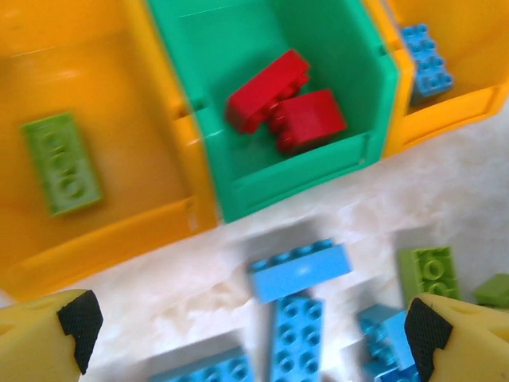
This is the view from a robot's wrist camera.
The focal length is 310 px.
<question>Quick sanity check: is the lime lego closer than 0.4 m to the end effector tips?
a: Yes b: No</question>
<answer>a</answer>
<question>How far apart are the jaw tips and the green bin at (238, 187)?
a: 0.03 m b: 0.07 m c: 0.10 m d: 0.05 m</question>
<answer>c</answer>
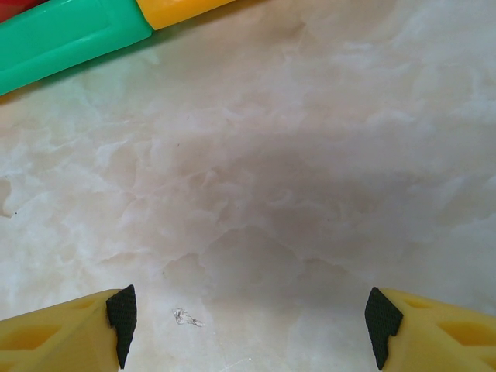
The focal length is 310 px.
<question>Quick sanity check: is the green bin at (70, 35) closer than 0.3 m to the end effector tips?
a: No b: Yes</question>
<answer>b</answer>
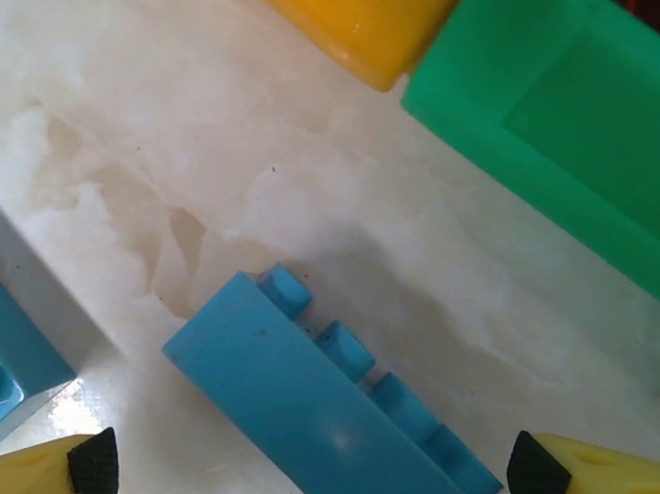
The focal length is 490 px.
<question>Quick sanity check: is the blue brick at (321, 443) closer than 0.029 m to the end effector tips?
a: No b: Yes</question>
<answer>b</answer>
